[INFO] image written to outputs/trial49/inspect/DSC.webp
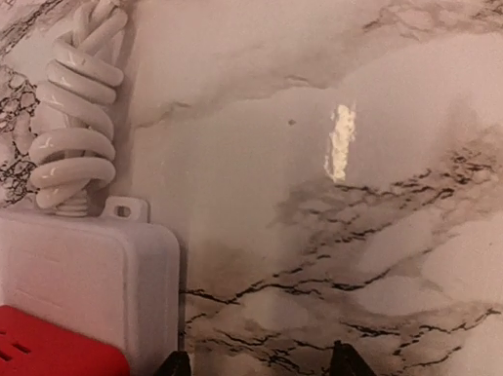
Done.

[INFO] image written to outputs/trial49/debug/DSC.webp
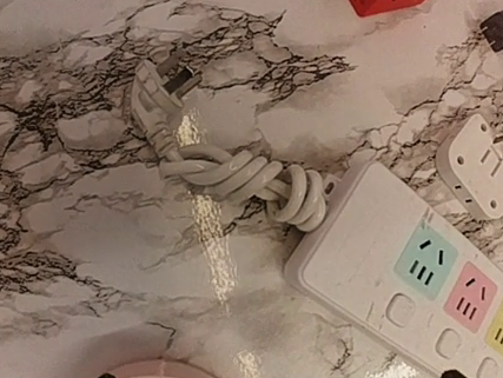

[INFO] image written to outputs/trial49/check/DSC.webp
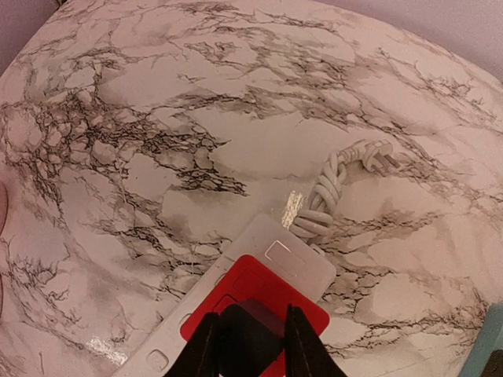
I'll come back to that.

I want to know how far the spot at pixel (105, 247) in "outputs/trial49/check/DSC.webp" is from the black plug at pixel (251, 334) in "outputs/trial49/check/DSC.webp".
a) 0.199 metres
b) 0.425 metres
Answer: a)
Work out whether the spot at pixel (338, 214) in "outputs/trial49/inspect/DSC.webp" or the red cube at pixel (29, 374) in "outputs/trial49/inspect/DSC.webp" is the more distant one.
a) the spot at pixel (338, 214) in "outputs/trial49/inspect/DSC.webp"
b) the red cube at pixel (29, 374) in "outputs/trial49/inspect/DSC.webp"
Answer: a)
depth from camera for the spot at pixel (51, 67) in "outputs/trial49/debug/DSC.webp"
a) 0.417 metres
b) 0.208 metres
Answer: b)
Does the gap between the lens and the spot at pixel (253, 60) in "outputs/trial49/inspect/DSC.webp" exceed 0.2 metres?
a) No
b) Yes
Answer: a)
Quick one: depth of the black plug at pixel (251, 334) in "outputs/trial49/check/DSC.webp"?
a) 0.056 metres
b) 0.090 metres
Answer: b)
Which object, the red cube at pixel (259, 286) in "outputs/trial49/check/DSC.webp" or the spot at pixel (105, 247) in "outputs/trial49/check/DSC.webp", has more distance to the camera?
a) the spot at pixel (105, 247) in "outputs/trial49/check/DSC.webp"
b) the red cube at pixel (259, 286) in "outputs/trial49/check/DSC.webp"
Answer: a)
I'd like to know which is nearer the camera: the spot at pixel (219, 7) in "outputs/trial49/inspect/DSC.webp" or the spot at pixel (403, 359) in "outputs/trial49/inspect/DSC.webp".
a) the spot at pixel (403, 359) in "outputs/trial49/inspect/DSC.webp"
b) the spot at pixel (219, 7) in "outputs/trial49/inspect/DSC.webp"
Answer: a)
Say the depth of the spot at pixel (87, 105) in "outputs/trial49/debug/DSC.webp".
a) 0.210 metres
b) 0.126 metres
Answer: a)
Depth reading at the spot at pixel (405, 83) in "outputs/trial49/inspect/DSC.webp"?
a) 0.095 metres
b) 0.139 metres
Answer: a)
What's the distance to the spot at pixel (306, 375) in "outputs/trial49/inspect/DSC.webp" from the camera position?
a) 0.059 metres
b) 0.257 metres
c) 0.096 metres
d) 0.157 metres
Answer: c)
